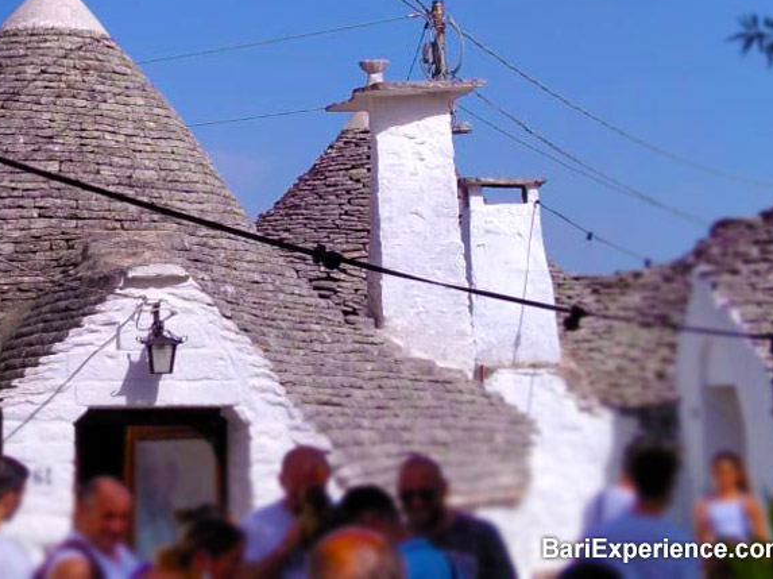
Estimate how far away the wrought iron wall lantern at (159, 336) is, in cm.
810.9
